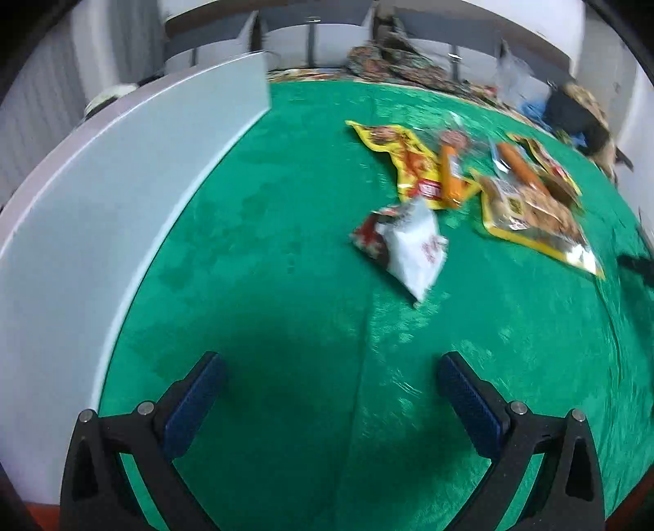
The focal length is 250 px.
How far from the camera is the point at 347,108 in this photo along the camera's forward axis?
0.982 feet

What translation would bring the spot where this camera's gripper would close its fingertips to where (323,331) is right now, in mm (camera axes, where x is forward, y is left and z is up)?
(-8, 3, 10)

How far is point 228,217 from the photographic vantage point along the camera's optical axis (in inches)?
6.65

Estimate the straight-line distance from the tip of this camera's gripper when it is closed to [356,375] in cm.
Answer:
2.5

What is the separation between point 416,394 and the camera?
4.10 inches

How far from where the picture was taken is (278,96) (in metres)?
0.351

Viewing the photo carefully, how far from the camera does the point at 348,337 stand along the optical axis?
0.121 metres

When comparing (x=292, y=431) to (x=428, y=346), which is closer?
(x=292, y=431)

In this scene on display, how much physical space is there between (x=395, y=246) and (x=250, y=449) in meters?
0.118

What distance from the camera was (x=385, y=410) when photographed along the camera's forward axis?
10.1 cm

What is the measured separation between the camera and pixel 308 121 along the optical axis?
0.881 feet

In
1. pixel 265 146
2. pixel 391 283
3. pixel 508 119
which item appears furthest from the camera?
pixel 508 119

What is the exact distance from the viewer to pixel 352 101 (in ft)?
1.042

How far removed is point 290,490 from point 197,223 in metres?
0.180

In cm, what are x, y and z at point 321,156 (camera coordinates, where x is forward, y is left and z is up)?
(21.3, 0.8, 11.6)

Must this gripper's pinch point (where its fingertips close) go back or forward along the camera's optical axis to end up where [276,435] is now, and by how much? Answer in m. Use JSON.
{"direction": "back", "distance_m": 0.036}

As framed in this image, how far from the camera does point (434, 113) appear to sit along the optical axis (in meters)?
0.307

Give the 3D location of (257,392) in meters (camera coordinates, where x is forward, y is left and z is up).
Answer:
(0.106, 0.034, -0.051)

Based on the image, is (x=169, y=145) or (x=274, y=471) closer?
(x=274, y=471)

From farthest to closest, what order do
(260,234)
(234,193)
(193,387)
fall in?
(234,193) > (260,234) > (193,387)

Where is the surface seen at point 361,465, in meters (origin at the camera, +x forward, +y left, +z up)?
(0.087, -0.014, -0.079)

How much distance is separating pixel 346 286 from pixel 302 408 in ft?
0.221

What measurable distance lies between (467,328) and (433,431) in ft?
0.190

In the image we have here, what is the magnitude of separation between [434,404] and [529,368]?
6.6cm

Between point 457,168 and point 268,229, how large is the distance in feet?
0.500

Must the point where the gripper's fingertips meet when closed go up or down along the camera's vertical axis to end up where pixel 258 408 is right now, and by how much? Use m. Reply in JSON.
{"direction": "down", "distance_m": 0.023}

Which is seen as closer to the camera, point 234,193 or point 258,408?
point 258,408
